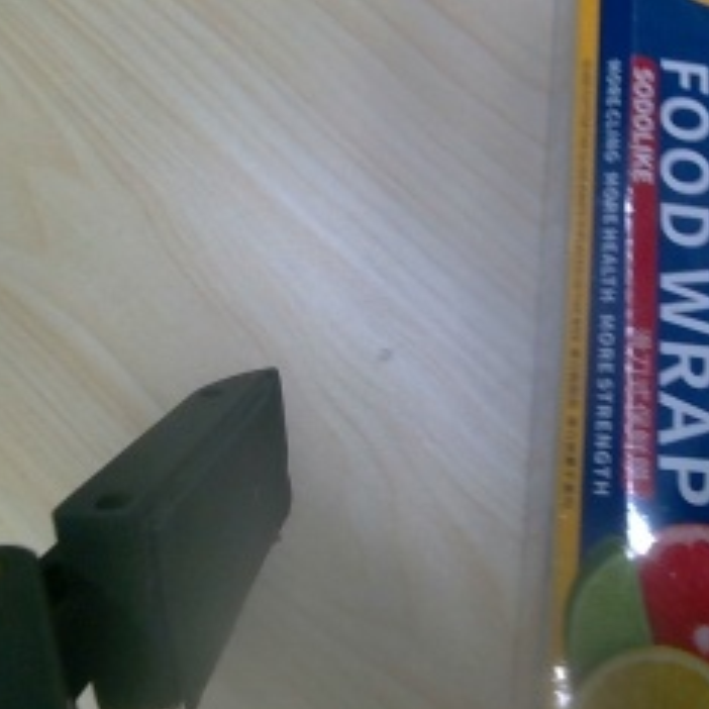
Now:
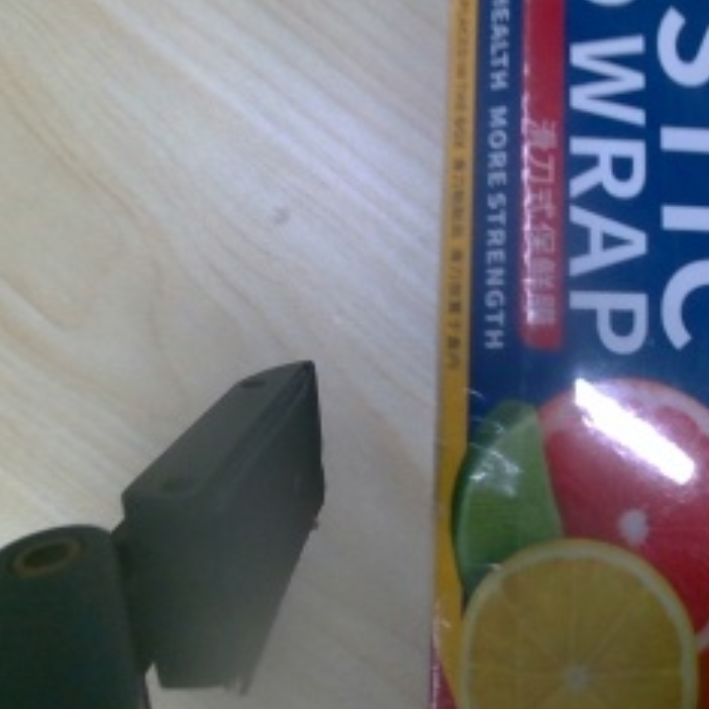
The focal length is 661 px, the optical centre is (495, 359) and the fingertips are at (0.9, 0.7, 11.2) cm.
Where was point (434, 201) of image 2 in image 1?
[515, 353]
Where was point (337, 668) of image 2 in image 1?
out of view
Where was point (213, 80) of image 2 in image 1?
[336, 239]
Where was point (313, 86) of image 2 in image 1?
[418, 250]
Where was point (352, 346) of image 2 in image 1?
[440, 468]
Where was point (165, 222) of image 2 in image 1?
[288, 354]
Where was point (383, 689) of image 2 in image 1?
out of view
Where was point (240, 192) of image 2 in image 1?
[353, 333]
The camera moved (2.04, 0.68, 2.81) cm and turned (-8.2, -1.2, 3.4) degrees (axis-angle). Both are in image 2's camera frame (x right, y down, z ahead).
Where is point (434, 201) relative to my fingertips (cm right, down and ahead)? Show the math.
Same point in image 1: (515, 353)
Lens distortion: small
Without the rotation = (515, 353) rotated by (8.2, 1.2, -3.4) degrees = (526, 256)
Disparity in x = 526 - 434 = 92 px
Pixels from centre = 526 - 495 = 31 px
Depth = (focal length * move right - pixels from centre * move ahead) / disparity = (661 * 2.04 - 31 * 2.81) / 92 = (1348.44 - 87.11) / 92 = 1261.33 / 92 = 13.7 cm
Right of the camera = (x - centre x) * depth / focal length = (434 - 495) * 13.7 / 661 = -1.3 cm
Down from the camera = (y - centre y) * depth / focal length = (201 - 359) * 13.7 / 661 = -3.3 cm
From the fingertips = (right, down, depth) - fingertips = (-1.3, -3.3, 13.7) - (0.9, 0.7, 11.2) = (-2.2, -4.0, 2.5) cm
Between the fingers? no
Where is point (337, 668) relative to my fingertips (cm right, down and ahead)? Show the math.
Same point in image 1: out of view, so can't triangulate
Depth ~ 13.0 cm
Right of the camera = (x - centre x) * depth / focal length = (337 - 495) * 13.0 / 661 = -3.1 cm
Down from the camera = (y - centre y) * depth / focal length = (668 - 359) * 13.0 / 661 = 6.1 cm
From the fingertips = (right, down, depth) - fingertips = (-3.1, 6.1, 13.0) - (0.9, 0.7, 11.2) = (-4.0, 5.4, 1.8) cm
Between the fingers? no
